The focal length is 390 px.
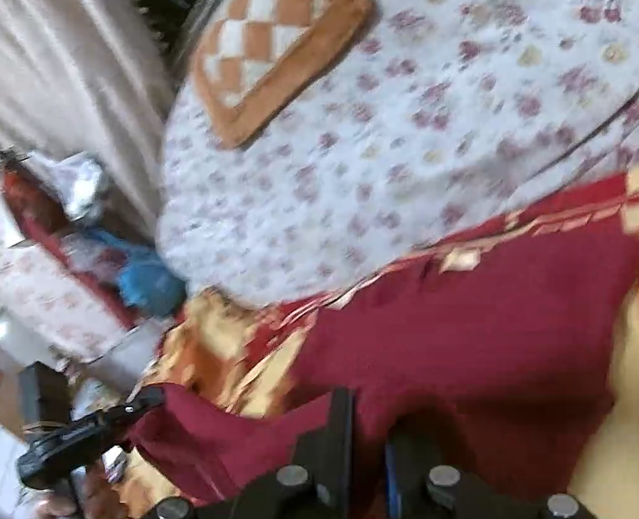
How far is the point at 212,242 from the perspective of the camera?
36.28 inches

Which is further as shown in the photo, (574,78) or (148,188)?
(148,188)

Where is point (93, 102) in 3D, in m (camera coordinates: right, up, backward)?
(-0.648, 0.457, -0.894)

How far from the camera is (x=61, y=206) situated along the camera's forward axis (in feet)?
4.234

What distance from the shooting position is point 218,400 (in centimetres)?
71.0

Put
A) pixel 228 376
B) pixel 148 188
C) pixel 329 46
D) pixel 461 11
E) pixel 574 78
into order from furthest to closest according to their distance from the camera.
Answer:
pixel 148 188, pixel 228 376, pixel 329 46, pixel 461 11, pixel 574 78

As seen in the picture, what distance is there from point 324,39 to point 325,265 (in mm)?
368

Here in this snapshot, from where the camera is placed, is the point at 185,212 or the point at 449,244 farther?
the point at 185,212

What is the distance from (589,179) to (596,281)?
18.6 cm

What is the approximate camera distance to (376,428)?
9.7cm

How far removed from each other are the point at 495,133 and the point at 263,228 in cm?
49.5

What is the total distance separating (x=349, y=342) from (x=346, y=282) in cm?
22.9

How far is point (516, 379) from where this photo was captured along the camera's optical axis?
222 mm

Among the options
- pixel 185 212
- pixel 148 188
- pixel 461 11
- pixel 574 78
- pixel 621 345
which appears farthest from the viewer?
pixel 148 188

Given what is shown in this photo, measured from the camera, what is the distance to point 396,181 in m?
0.504

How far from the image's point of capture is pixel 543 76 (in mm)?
334

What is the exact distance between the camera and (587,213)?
1.047 feet

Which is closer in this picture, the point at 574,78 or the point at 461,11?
the point at 574,78

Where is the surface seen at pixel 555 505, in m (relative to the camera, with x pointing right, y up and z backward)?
(0.048, -0.050, -0.056)

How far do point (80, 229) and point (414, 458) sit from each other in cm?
153.6

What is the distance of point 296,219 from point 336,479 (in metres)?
0.617

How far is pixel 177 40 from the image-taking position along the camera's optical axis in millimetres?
937

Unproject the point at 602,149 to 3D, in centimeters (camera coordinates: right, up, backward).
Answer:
(29.1, 12.6, -31.3)
